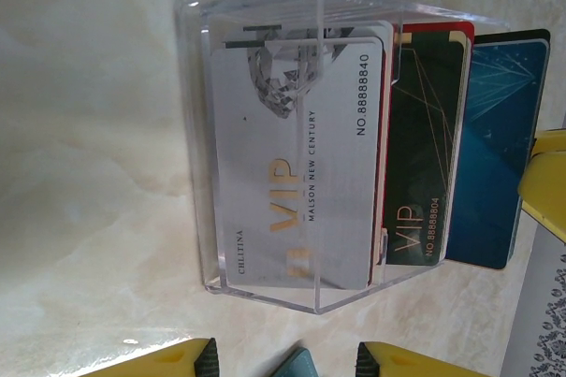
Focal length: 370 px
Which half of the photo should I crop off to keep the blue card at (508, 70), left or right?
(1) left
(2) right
1
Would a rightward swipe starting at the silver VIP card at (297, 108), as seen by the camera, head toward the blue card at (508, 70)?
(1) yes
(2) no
1
